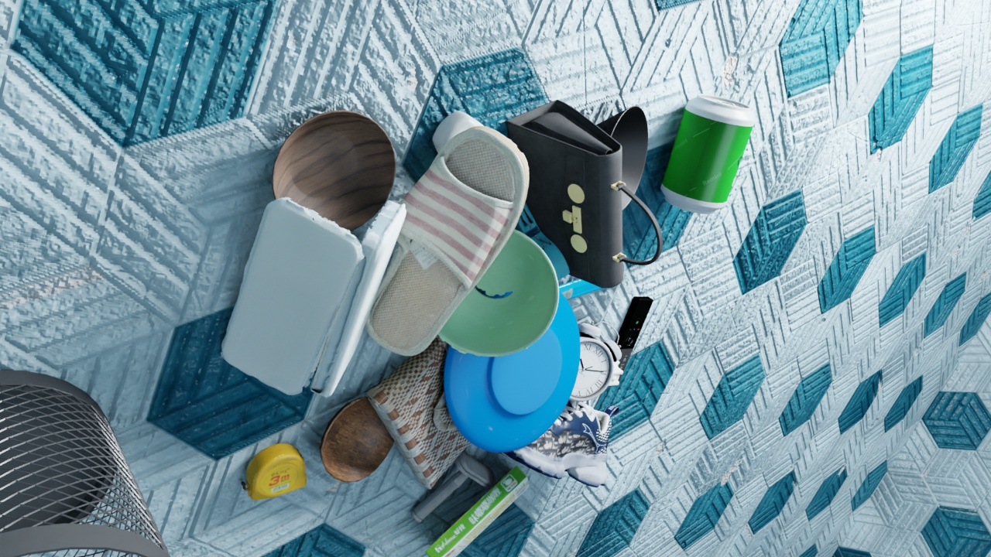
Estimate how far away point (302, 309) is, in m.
0.627
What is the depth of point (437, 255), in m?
0.689
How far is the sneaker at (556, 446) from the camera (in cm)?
102.6
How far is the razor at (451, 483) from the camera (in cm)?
97.1
